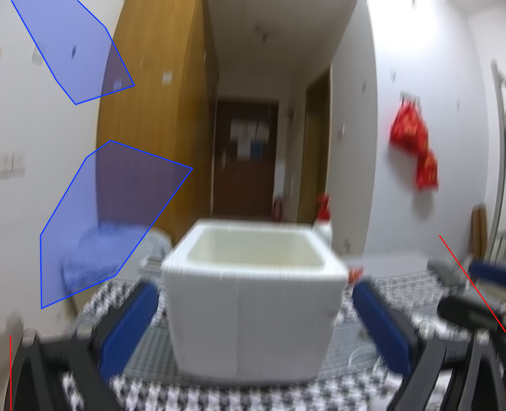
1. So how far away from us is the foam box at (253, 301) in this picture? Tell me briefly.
Its depth is about 20.3 centimeters.
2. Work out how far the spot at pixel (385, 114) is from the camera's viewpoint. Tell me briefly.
It's 131.5 centimeters away.
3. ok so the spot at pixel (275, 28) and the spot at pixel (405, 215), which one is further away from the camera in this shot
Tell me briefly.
I'd go with the spot at pixel (275, 28).
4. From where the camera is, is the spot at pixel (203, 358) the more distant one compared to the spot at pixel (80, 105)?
no
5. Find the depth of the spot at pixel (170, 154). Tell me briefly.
I'd say 136.8 centimeters.
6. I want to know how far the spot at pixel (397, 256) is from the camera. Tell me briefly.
About 65.4 centimeters.
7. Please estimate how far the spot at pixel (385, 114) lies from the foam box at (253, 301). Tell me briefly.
It's about 158.1 centimeters.
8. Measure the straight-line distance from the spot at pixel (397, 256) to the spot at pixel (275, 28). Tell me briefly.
Around 257.7 centimeters.
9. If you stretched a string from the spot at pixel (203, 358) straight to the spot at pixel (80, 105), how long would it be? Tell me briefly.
Roughly 148.8 centimeters.
